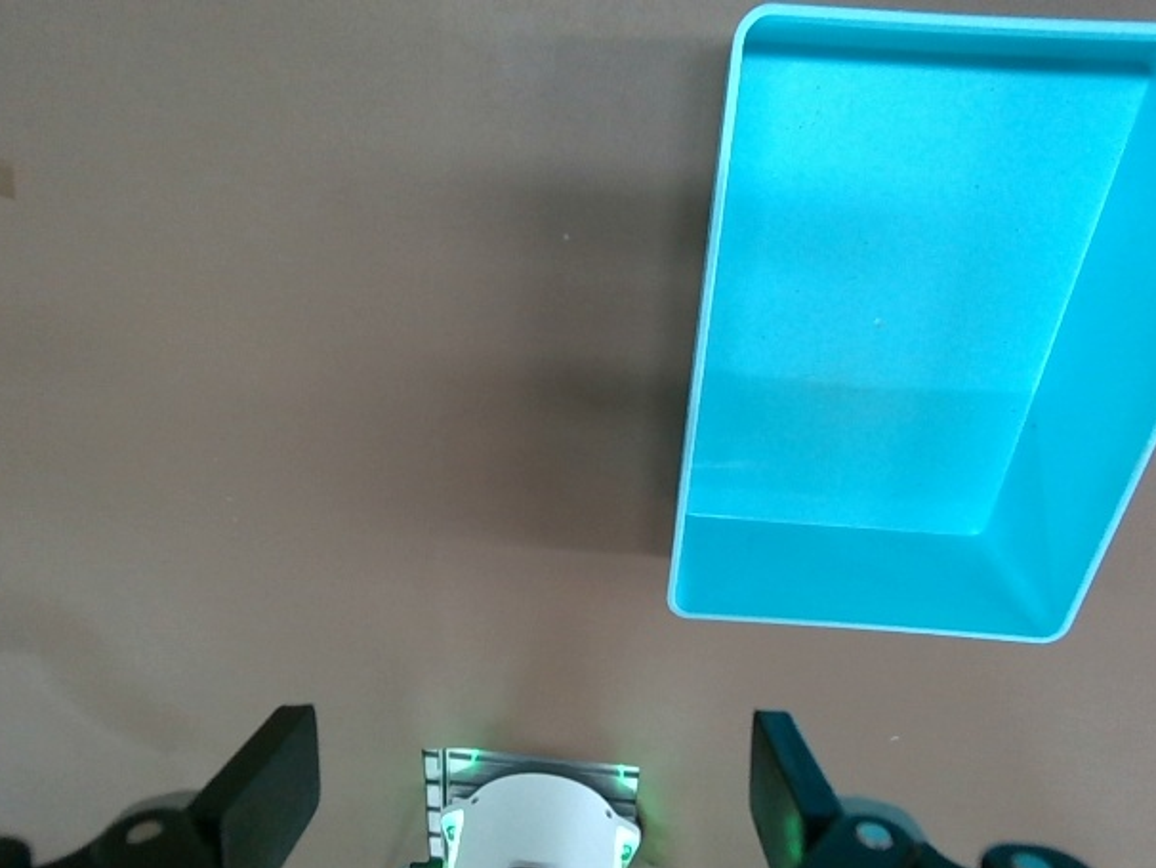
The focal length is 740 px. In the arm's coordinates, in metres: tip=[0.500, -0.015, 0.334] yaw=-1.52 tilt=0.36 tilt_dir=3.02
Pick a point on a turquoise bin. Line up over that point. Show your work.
Turquoise bin: pixel (949, 315)
Going straight down, the gripper lands at: (600, 314)
Error right in the picture ≈ 0.215 m
Error up in the picture ≈ 0.002 m
Picture right, in the arm's axes = (cos(yaw), sin(yaw)) = (cos(-1.52), sin(-1.52)) = (0.051, -0.999)
Picture up, in the arm's axes = (-sin(yaw), cos(yaw)) = (0.999, 0.051)
Move = error right × picture right + error up × picture up = 0.215 × (0.051, -0.999) + 0.002 × (0.999, 0.051) = (0.013, -0.215) m
Goal = tip + move = (0.500, -0.015) + (0.013, -0.215) = (0.513, -0.230) m
Distance to move = √(0.013² + (-0.215)²) = 0.215 m
Lined up already (within 0.02 m)? 0.215 ≥ 0.02, so no
